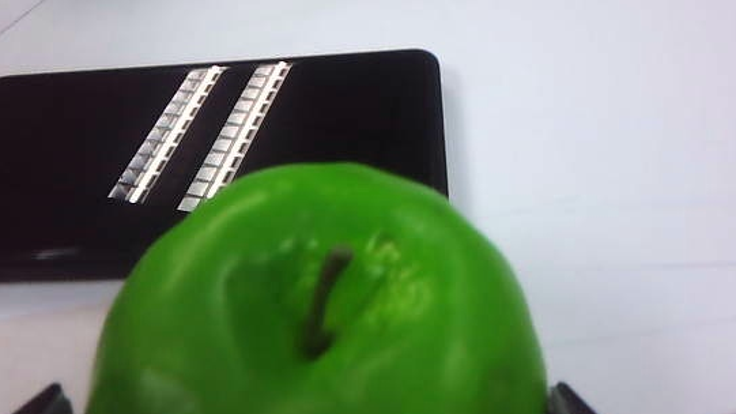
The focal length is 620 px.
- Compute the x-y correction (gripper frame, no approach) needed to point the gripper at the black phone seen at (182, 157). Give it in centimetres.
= left: 5.0, then down: 2.2
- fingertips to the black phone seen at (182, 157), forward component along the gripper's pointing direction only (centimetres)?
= 10.0
